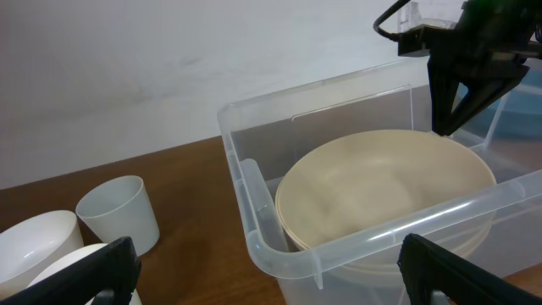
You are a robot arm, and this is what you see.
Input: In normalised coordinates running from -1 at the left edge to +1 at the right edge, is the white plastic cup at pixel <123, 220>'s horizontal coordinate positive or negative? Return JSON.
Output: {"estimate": "negative"}
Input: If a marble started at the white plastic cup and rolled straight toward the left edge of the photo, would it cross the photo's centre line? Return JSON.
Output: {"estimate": "no"}
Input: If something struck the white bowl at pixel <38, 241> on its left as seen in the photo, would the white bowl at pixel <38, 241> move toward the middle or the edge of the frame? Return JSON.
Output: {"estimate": "the middle"}
